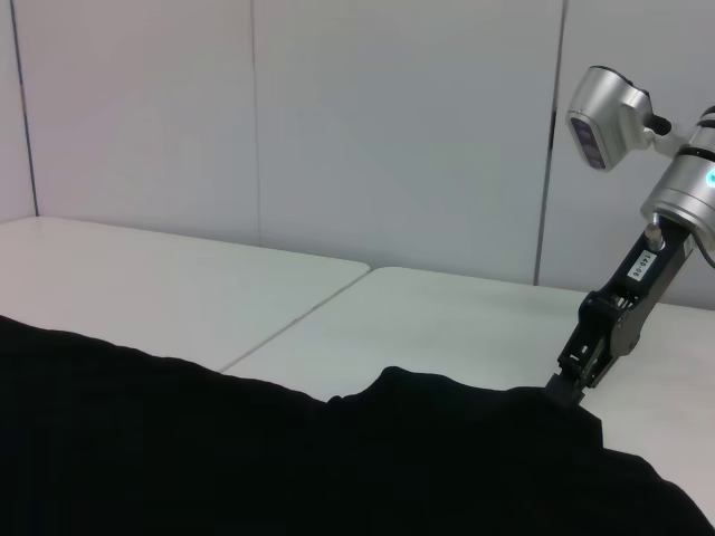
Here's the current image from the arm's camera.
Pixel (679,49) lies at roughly 71.7 centimetres from the camera.
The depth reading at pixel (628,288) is 49.2 centimetres.
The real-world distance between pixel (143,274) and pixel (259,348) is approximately 26.3 centimetres.
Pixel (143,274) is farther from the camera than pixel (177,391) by 29.6 centimetres.
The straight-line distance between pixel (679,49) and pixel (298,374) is 52.2 centimetres.
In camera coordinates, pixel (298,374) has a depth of 57.1 centimetres.
